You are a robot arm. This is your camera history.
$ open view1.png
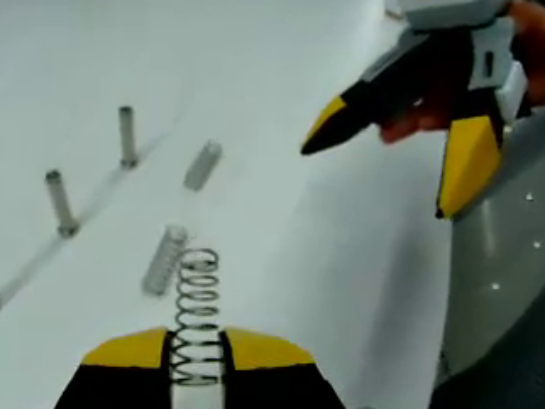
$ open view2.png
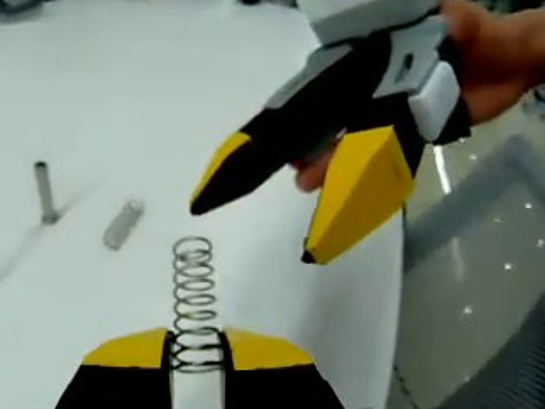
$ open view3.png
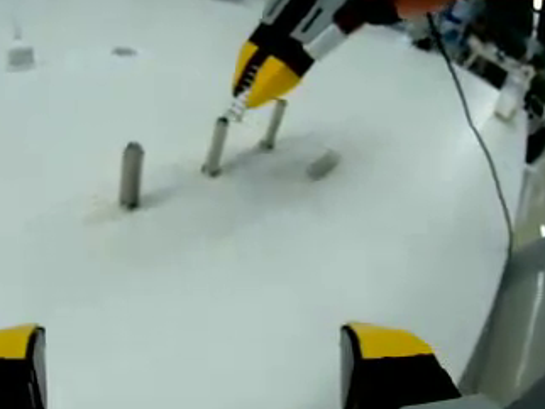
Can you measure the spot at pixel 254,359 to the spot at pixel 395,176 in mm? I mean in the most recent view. Approx. 309 millimeters.
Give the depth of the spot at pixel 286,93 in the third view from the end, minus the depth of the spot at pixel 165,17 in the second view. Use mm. -464 millimeters.
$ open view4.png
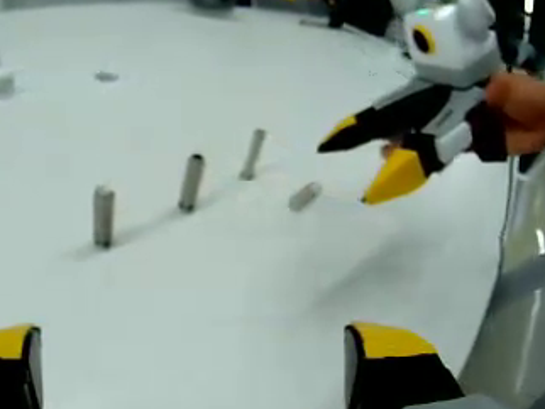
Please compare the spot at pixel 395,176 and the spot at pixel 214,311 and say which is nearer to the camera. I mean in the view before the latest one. The spot at pixel 214,311.
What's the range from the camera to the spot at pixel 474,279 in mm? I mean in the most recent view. Approx. 376 millimeters.
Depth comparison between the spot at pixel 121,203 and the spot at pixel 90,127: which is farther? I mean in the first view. The spot at pixel 90,127.
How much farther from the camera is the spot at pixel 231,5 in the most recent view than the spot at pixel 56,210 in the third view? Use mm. 782 millimeters.
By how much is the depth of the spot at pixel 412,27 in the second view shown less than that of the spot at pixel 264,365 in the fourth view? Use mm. 76 millimeters.
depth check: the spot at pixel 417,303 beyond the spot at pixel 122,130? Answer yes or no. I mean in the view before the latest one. No.
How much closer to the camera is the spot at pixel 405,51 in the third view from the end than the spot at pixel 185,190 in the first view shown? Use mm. 150 millimeters.
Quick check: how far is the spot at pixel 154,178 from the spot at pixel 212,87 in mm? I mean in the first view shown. Approx. 182 millimeters.
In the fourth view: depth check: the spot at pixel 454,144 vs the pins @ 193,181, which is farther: The pins @ 193,181.
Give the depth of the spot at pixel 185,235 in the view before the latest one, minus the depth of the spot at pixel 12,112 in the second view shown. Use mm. -104 millimeters.
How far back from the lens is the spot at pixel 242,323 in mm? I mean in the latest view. Approx. 253 millimeters.
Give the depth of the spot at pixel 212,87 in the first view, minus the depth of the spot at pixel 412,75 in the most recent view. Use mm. -738 millimeters.
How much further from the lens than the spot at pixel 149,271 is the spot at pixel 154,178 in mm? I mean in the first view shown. Approx. 70 millimeters.
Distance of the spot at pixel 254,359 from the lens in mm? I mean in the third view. Approx. 213 millimeters.
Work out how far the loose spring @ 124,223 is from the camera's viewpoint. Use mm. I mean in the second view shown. Approx. 277 millimeters.
